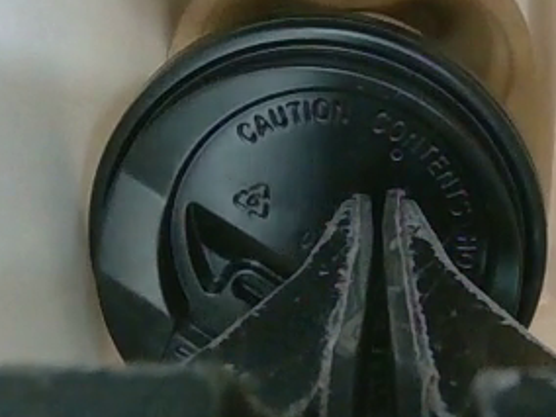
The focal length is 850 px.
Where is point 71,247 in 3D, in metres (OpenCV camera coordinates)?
(-0.049, 0.009, 0.214)

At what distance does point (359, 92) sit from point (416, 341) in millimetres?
61

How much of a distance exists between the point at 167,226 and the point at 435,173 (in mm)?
48

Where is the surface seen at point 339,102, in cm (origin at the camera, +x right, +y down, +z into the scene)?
(1.0, -1.8, 14.0)

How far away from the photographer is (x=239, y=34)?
5.43 inches

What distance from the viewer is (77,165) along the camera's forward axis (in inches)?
8.20

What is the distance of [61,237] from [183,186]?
7.3cm

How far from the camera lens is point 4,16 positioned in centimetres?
19.7

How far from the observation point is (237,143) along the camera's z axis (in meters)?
0.14

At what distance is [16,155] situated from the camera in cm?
20.7

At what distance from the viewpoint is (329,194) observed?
5.77 inches

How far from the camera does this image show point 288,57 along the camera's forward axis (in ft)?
0.45

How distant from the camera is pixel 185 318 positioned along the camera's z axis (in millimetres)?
160

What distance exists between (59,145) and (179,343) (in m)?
0.07

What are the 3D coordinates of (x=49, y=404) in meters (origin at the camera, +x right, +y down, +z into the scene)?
(-0.009, 0.008, 0.037)

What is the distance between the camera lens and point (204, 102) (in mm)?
143
